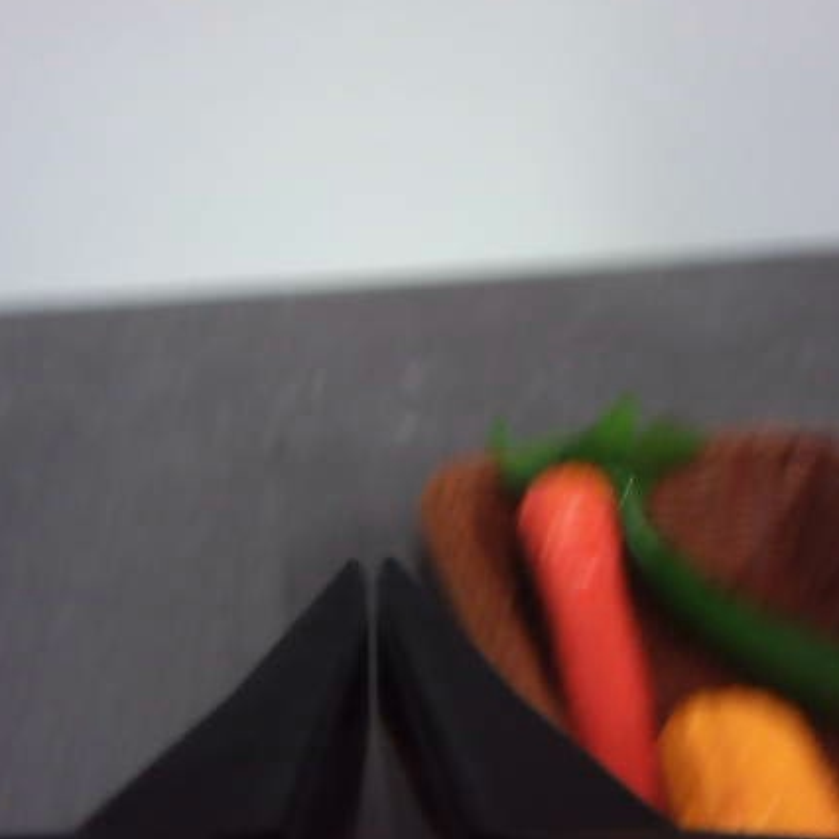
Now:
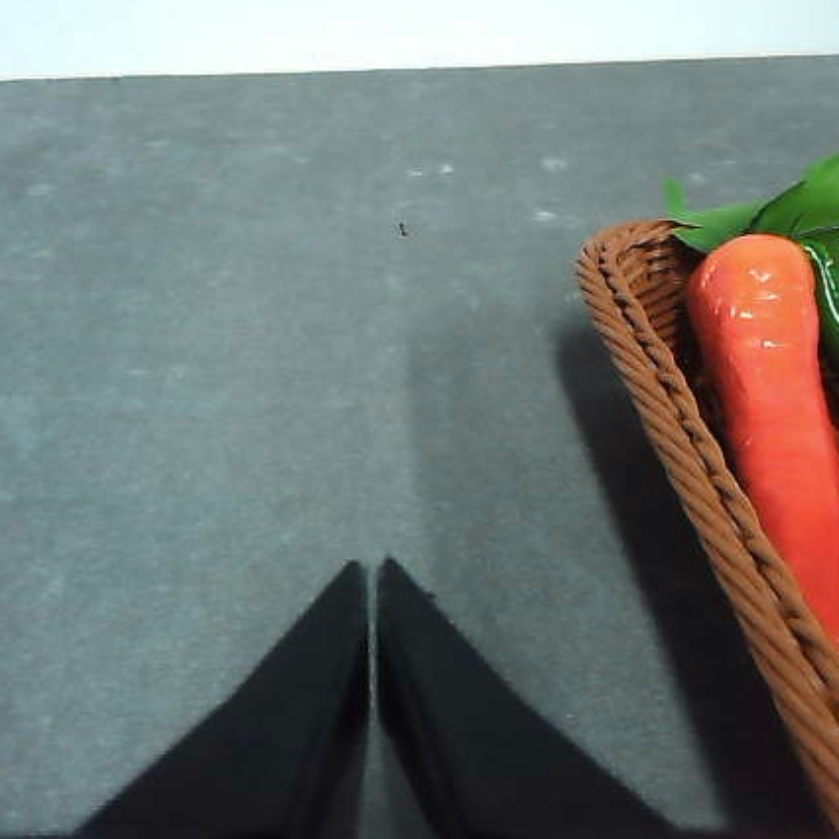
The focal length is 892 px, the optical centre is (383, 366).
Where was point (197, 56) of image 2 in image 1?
[84, 282]
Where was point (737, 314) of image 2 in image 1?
[552, 544]
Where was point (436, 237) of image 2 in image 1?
[309, 456]
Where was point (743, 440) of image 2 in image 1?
[563, 658]
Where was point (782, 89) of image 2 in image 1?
[608, 297]
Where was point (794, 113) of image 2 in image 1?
[617, 320]
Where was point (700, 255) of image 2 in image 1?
[524, 484]
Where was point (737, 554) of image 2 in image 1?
hidden
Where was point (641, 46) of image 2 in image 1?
[486, 261]
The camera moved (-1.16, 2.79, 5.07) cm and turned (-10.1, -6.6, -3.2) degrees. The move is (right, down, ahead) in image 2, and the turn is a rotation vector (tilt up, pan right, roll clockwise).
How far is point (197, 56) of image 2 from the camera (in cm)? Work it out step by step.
In image 1: (84, 282)
Lens distortion: small
With the camera's turn undone = (84, 282) rotated by (10.1, 6.6, 3.2) degrees = (196, 110)
Parallax in y = 110 − 56 = 54 px
Pixels from centre = 110 − 366 = -256 px
Depth = (focal length × move down − pixels from centre × move ahead) / parallax = (892 × 2.79 − (-256) × 5.07) / 54 = (2488.68 − (-1297.92)) / 54 = 3786.6 / 54 = 70.1 cm
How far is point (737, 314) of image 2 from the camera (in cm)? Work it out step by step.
In image 1: (552, 544)
Lens distortion: small
With the camera's turn undone = (552, 544) rotated by (10.1, 6.6, 3.2) degrees = (651, 399)
Parallax in x = 651 − 737 = -86 px
Pixels from centre = 651 − 383 = 268 px
Depth = (focal length × move right − pixels from centre × move ahead) / parallax = (892 × (-1.16) − 268 × 5.07) / (-86) = (-1034.72 − 1358.76) / (-86) = -2393.48 / (-86) = 27.8 cm
